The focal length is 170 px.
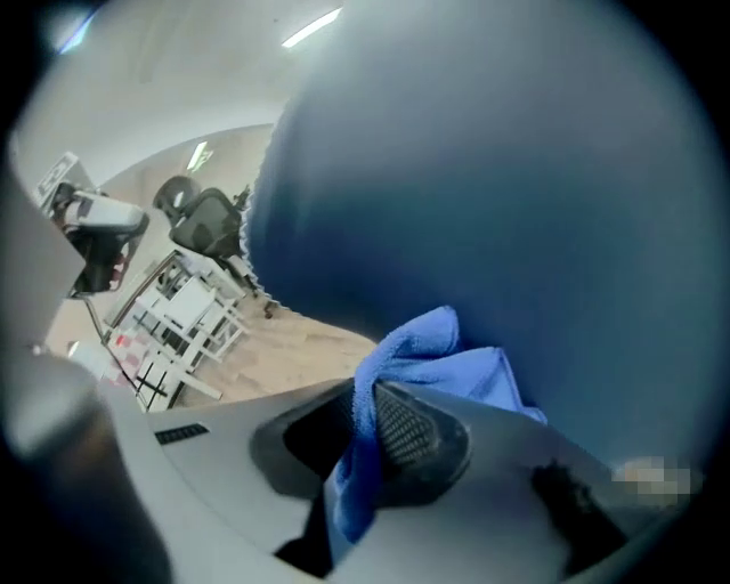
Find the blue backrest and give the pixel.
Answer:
(492, 205)

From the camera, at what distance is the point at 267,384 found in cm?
90.0

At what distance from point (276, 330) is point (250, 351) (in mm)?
292

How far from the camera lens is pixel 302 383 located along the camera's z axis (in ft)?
2.693

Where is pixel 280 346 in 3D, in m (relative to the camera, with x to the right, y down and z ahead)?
(-0.602, 0.351, 1.085)

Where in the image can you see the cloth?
(415, 372)

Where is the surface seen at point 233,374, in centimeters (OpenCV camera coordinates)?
(-105.6, 62.6, 107.9)

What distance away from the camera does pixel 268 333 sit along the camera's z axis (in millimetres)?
1236

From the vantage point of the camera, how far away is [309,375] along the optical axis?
0.841 m

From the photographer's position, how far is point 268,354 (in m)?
1.077

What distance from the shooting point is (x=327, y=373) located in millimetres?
809

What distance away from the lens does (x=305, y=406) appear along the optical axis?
0.072 m

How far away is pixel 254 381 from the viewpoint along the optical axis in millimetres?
955
